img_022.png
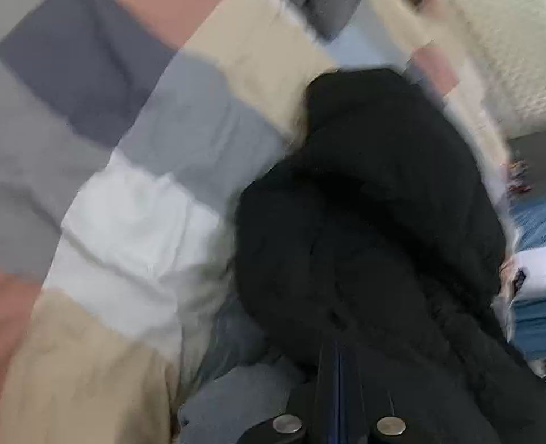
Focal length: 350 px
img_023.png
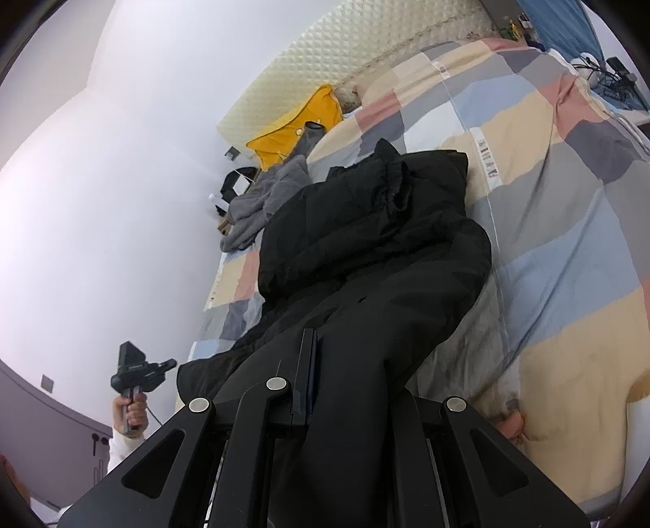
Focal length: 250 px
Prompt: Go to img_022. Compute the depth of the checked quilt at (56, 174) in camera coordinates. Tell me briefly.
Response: It's 23.7 centimetres away.

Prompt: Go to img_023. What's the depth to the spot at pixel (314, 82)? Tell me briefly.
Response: 101.6 centimetres from the camera.

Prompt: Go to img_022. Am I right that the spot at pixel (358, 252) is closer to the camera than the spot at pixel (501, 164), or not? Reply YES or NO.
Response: YES.

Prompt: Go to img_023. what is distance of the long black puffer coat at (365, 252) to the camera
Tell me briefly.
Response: About 36.2 centimetres.

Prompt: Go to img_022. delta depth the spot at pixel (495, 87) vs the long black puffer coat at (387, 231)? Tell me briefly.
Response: The spot at pixel (495, 87) sits 79.8 centimetres further back.

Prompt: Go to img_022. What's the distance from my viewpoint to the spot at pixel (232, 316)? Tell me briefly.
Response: Looks like 31.1 centimetres.

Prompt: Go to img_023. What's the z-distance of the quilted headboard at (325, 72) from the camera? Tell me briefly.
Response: Roughly 96.3 centimetres.

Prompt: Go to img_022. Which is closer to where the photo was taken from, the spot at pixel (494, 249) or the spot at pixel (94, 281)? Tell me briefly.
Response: It's the spot at pixel (94, 281).

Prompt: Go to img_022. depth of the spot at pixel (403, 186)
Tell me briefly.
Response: 34.4 centimetres or so.

